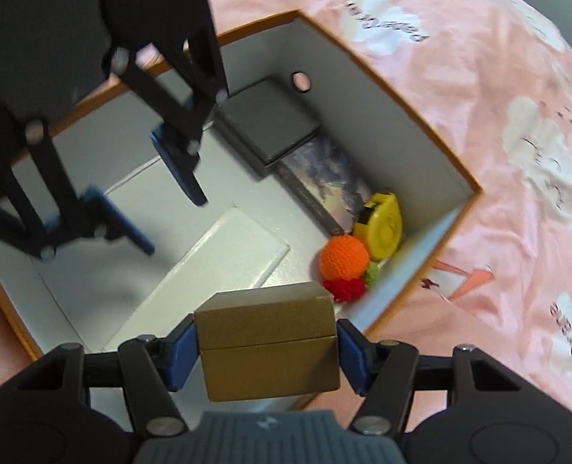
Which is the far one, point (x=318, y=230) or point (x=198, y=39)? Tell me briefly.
That's point (x=318, y=230).
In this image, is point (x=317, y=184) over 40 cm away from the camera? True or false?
false
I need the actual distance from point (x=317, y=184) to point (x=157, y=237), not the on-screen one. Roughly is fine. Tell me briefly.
Roughly 14 cm in a straight line.
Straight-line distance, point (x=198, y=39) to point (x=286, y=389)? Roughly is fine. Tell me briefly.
Somewhere around 14 cm.
